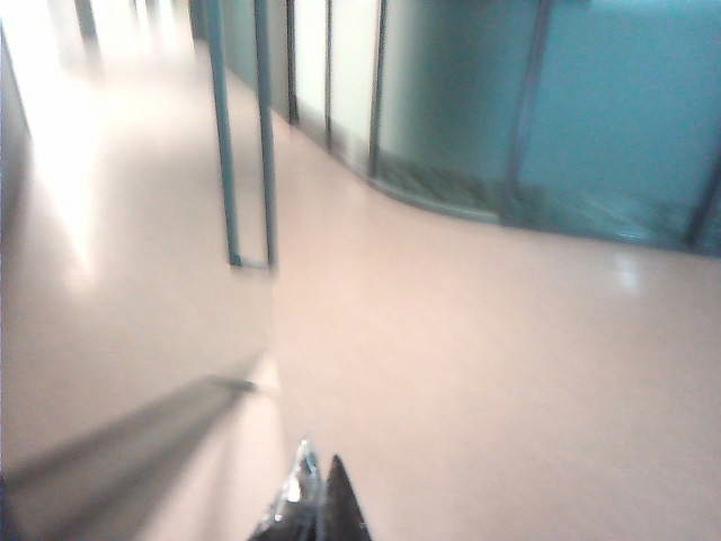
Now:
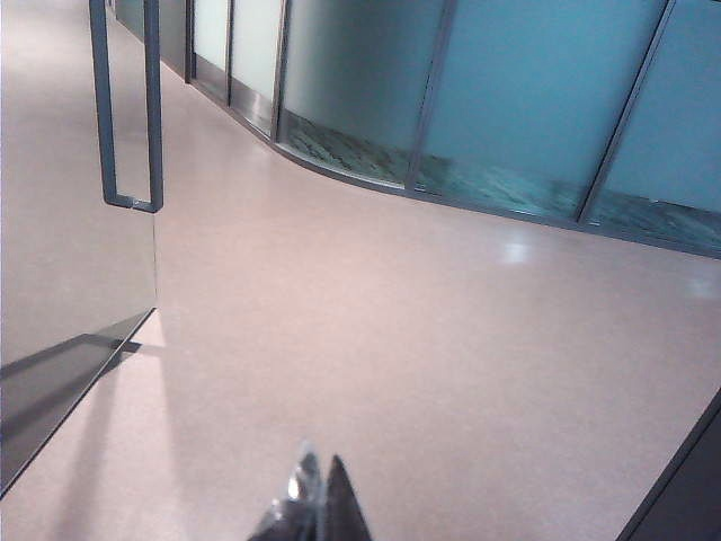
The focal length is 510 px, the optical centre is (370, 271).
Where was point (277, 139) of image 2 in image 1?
[373, 175]
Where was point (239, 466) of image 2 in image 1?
hidden
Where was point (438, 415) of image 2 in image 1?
[533, 460]
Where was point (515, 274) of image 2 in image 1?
[618, 305]
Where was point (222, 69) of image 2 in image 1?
[322, 111]
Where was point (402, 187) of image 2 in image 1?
[496, 215]
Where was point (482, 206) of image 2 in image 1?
[582, 231]
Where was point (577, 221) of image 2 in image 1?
[689, 244]
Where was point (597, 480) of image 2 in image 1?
[704, 536]
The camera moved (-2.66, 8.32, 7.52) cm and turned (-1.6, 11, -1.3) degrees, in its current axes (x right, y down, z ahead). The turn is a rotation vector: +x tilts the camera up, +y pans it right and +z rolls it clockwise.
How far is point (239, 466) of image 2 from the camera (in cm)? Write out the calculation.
Match in image 1: hidden, so can't triangulate
Depth by eye ≈ 100.8 cm
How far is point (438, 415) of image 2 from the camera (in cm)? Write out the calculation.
Match in image 1: (533, 460)
Lens distortion: small
Corrected for the turn = (533, 460) rotated by (1.6, -11, 1.3) degrees = (425, 439)
Shift in y = 439 - 415 = 24 px
Pixels from centre = 439 - 271 = 168 px
Depth = (focal length · move down - pixels from centre · move ahead) / shift = (510 · 8.32 - 168 · 7.52) / 24 = (4243.2 - 1263.36) / 24 = 2979.84 / 24 = 124.2 cm
